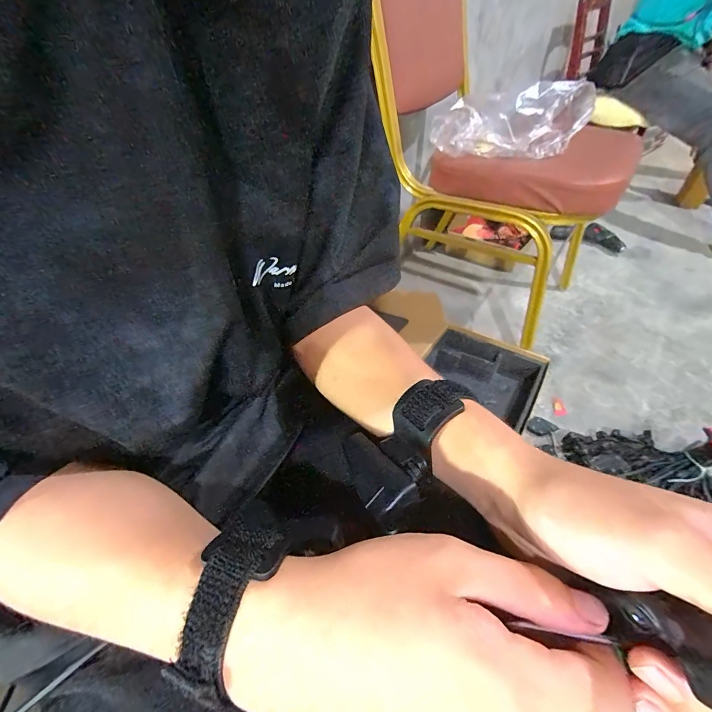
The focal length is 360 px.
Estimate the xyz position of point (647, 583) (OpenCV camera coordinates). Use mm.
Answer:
(96, 75, 117)

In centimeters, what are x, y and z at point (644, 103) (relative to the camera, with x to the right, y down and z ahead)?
(108.7, -95.2, 134.4)

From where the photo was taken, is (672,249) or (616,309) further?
(672,249)

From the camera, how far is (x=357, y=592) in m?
0.133

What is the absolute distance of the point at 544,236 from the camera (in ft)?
2.265

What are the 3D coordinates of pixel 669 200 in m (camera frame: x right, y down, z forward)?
(1.401, -0.693, 1.589)

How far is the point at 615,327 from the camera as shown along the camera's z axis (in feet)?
3.493

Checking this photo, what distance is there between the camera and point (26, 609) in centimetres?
19.3

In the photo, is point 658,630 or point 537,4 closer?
point 658,630

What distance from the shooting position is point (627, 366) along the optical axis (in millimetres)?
931

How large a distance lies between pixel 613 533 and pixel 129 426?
9.41 inches

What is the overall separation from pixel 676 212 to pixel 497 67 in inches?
40.66

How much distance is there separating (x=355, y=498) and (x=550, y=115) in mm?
745

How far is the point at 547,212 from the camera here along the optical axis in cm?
67.5

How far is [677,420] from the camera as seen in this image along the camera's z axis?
80.9cm

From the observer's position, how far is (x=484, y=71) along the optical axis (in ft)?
3.609

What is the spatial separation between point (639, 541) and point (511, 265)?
130.0 centimetres

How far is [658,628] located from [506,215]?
0.747 metres

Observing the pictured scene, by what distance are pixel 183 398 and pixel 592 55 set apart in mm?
2066

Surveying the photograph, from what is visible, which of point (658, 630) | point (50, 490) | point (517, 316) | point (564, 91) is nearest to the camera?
point (658, 630)

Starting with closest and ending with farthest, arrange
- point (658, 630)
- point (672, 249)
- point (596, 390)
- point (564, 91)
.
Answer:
point (658, 630)
point (564, 91)
point (596, 390)
point (672, 249)

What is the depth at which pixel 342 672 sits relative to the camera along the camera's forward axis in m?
0.125

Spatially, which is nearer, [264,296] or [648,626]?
[648,626]
